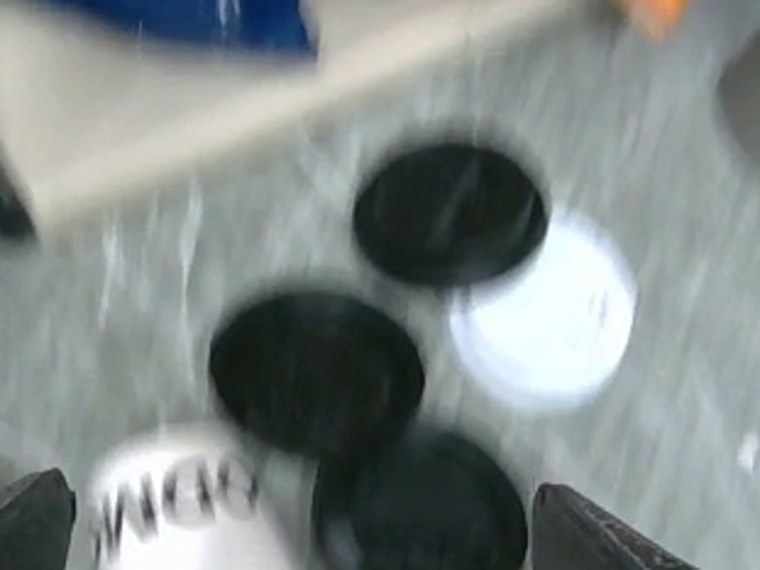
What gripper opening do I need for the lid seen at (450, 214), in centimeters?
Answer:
Approx. 8.6 centimeters
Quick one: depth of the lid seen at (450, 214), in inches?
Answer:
Approx. 16.8 inches
